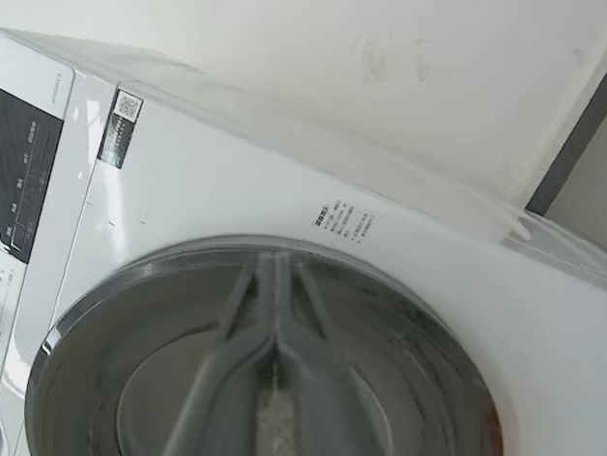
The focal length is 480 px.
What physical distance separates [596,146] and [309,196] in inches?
31.73

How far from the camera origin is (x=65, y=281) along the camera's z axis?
46.3 cm

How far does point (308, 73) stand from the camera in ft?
3.211

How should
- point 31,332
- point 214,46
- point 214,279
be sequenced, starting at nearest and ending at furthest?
point 214,279, point 31,332, point 214,46

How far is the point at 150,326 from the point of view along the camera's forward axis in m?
0.445

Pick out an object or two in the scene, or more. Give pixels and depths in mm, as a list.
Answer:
- dark display [16, 176]: 440 mm

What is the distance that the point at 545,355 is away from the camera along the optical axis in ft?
1.566

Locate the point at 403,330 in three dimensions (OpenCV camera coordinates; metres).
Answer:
(0.087, 0.091, 0.426)

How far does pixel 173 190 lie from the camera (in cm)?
43.0

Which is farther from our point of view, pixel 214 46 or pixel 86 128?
pixel 214 46

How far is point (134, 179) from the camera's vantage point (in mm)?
428

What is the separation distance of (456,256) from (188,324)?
25.9 centimetres

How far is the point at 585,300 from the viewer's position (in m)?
0.461

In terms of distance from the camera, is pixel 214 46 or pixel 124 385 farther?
pixel 214 46

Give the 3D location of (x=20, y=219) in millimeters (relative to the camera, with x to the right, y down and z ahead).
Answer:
(-280, -8, 451)

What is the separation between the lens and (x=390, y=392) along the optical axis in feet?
1.528

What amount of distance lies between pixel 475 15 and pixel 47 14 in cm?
86.7

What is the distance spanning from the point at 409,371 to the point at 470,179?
0.673 metres
